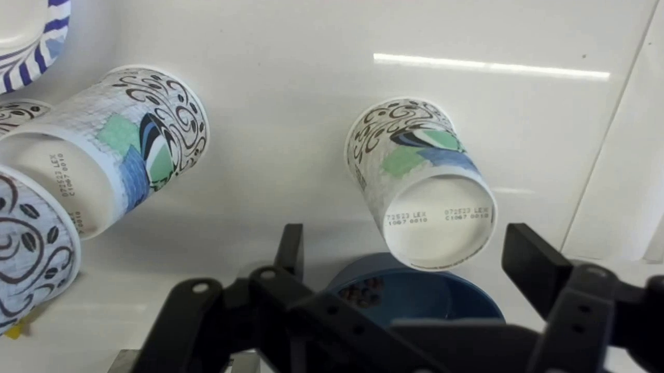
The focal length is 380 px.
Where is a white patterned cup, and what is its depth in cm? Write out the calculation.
Position in the image: (429, 200)
Edge pixels: (369, 208), (469, 158)
Size in pixels = √((469 − 369)² + (208 − 158)²) = 112 px
Physical size ≈ 6.1 cm
Distance from the camera = focal length × physical size ÷ size in pixels = 380 × 6.1 ÷ 112 = 20.7 cm
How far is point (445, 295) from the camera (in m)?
0.360
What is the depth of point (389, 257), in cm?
32.6
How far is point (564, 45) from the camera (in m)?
0.266
